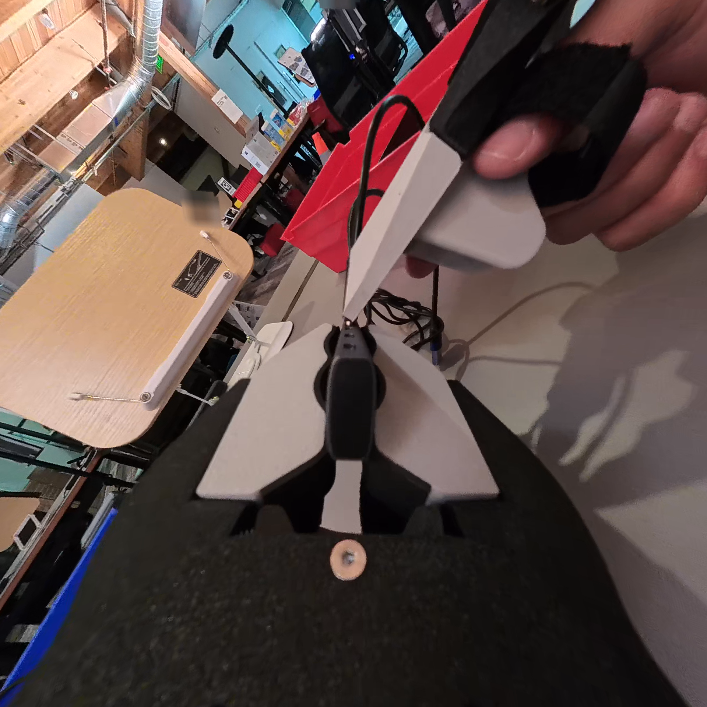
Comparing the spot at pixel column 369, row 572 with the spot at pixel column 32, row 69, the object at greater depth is the spot at pixel column 32, row 69.
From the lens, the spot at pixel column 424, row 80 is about 37.0 cm away.
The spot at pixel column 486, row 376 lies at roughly 20.1 cm from the camera.
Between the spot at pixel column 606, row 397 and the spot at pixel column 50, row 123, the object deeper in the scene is the spot at pixel column 50, row 123.
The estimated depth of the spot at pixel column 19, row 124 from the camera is 359.8 cm.
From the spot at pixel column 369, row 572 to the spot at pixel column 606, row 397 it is 15.9 cm.
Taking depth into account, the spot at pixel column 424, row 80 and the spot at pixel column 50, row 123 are 638.4 cm apart.
